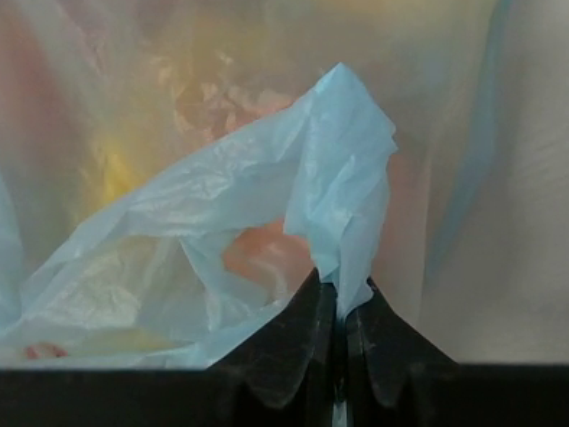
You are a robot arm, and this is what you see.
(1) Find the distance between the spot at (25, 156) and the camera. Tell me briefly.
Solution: I'd say 264mm.
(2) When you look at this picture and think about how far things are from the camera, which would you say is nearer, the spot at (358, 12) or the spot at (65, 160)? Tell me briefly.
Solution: The spot at (358, 12), it seems.
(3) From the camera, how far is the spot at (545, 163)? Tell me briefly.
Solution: I'd say 196mm.
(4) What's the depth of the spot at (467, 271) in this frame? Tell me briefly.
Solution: About 209mm.
